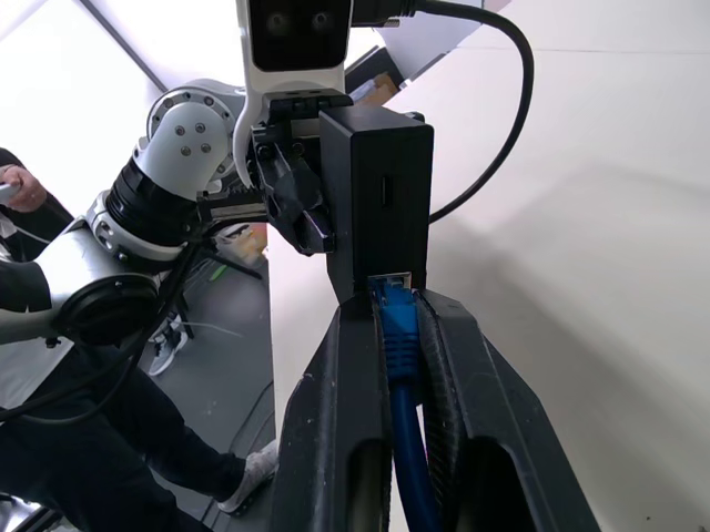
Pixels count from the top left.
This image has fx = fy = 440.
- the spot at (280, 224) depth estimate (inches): 6.0
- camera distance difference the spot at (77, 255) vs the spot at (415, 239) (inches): 6.7
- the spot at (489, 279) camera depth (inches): 10.7
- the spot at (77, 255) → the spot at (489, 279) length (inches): 10.2
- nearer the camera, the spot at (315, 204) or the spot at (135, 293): spot at (315, 204)
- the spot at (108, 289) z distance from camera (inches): 10.5
